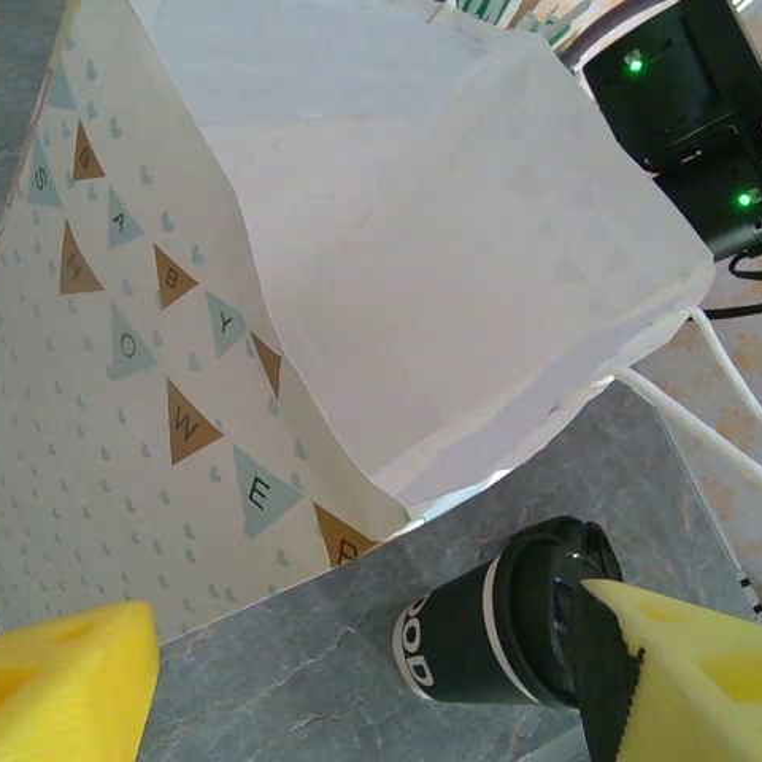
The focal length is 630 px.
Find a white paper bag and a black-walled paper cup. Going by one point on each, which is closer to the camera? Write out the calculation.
White paper bag: pixel (135, 389), depth ≈ 13.0 cm
Black-walled paper cup: pixel (481, 642), depth ≈ 31.7 cm
Compare the depths: 13.0 < 31.7
Closer: white paper bag
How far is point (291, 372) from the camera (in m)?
0.09
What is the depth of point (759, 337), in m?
0.76
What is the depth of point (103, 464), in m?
0.15
